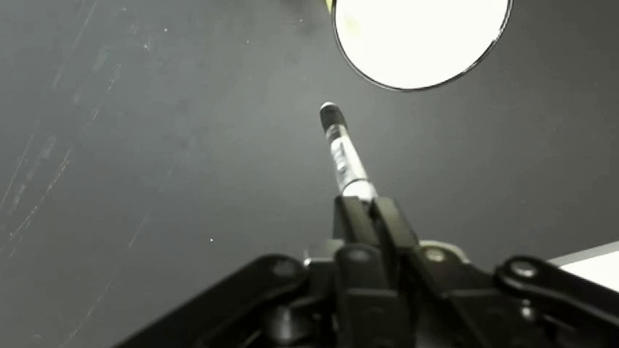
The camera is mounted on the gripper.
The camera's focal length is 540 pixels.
From where the camera sits, does the point at (193, 248) lie nearer than the point at (169, 99)? (Y/N)
=> N
please estimate depth for the point at (13, 49)
(Unit: cm)
=> roughly 36.8 centimeters
Does the point at (370, 119) appear closer to the camera than the point at (452, 313) in this picture? (Y/N)
=> N
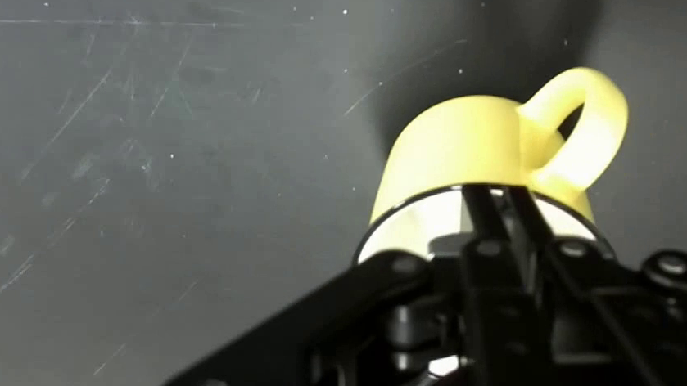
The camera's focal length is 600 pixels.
From where the camera sits, does the point at (628, 334) lie nearer than the point at (567, 323)? (Y/N)
=> Y
please estimate depth for the point at (176, 235)
(Unit: cm)
=> roughly 34.9 centimeters
Does the point at (557, 260) appear closer to the camera than the point at (202, 141) in this picture? (Y/N)
=> Y
